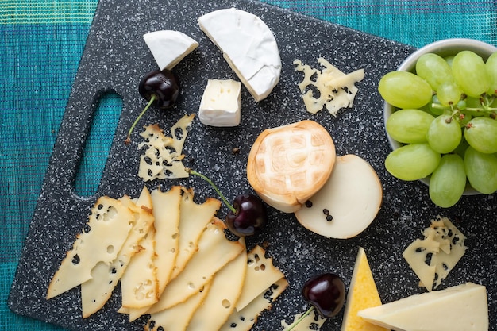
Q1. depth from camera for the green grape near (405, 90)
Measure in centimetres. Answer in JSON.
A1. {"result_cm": 57}

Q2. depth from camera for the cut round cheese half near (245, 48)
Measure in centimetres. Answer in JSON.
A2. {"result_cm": 63}

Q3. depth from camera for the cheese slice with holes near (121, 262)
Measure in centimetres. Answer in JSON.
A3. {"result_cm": 64}

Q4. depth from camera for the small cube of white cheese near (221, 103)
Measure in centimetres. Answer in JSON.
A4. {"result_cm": 62}

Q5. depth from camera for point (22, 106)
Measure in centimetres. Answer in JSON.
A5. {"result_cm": 68}

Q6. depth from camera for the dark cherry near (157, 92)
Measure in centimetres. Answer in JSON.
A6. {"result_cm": 63}

